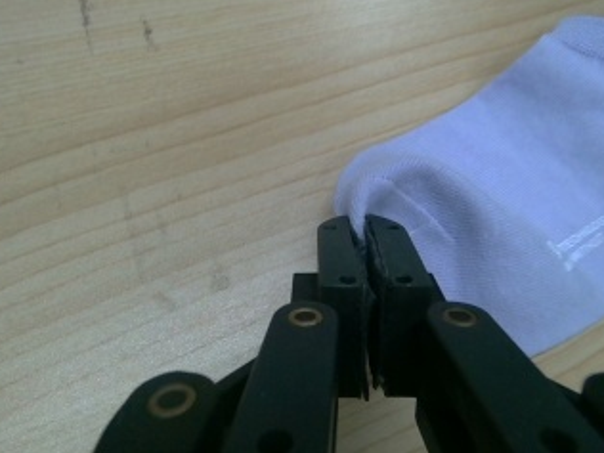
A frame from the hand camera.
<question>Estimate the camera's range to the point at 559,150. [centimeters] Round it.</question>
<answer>Estimated at 14 cm.</answer>
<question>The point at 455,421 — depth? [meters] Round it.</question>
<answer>That's 0.06 m.</answer>
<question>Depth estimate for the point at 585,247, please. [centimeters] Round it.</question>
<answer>Maybe 12 cm.</answer>
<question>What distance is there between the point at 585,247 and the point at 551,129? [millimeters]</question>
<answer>Close to 46 mm.</answer>
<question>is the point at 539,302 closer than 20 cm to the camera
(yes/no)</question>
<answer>yes</answer>
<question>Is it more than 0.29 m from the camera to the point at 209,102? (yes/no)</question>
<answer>no</answer>
